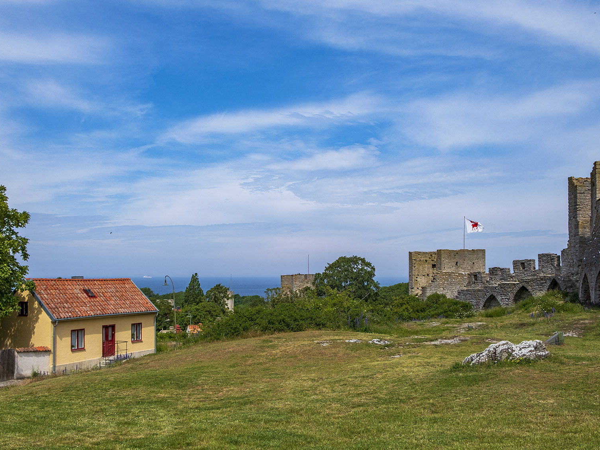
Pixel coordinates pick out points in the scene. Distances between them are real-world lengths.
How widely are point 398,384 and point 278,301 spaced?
29.9 metres

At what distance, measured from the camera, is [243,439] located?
7.67m

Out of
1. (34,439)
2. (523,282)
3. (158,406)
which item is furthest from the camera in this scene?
(523,282)

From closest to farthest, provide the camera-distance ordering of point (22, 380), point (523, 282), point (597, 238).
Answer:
point (22, 380) → point (597, 238) → point (523, 282)

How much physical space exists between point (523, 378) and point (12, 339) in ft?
85.9

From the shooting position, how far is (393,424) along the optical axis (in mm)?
7931

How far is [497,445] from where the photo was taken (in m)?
6.59

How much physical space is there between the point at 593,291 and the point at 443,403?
2336 centimetres

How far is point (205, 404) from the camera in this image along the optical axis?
10.7 m

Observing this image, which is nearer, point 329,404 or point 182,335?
point 329,404

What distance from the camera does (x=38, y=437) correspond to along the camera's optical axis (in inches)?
338

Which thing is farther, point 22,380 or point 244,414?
point 22,380

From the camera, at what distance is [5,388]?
16846 millimetres

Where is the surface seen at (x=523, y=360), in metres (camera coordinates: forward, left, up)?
(10.97, -4.86, -2.94)

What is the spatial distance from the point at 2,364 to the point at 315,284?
109 ft

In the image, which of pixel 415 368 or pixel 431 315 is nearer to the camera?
pixel 415 368

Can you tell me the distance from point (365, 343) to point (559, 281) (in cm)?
2044

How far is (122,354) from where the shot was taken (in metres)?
28.5

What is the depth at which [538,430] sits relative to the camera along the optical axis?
695cm

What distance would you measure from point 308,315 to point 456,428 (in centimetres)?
1639

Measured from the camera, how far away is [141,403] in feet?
36.6

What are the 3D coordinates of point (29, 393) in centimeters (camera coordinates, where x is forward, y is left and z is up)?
(1403, 748, -466)

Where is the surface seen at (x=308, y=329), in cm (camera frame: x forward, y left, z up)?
(2325, -39, -479)
